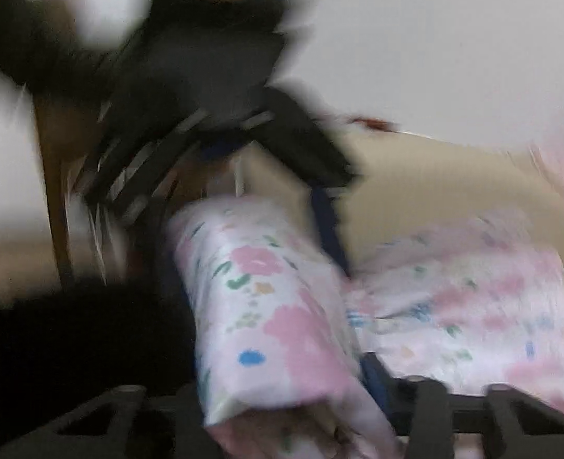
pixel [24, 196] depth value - 114 cm
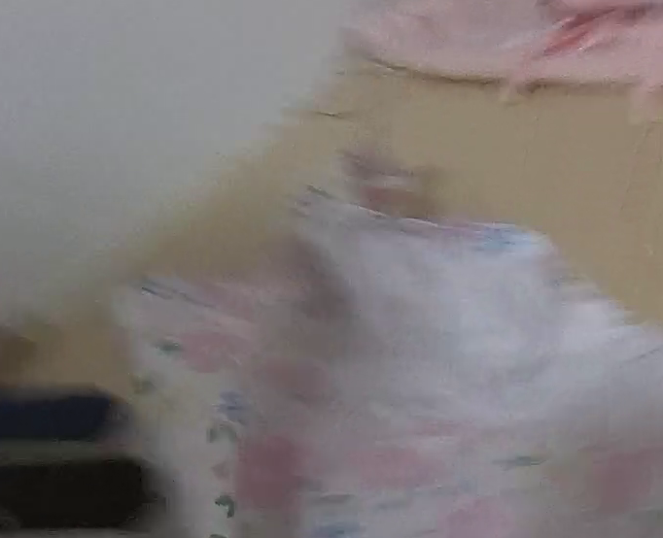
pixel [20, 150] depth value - 35 cm
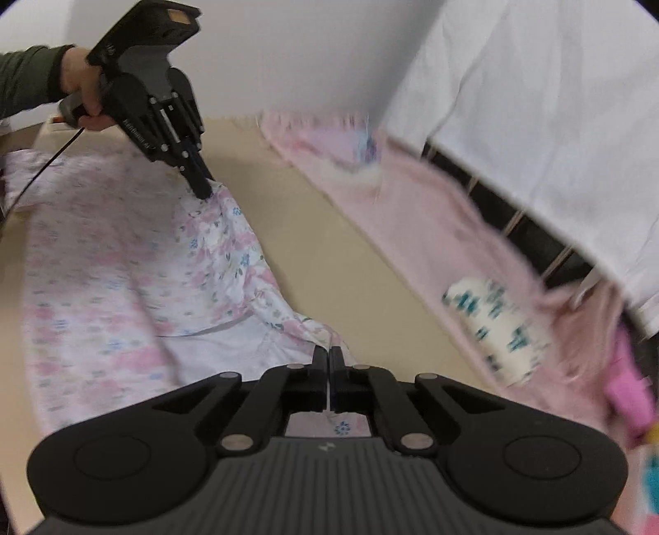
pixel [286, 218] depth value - 40 cm
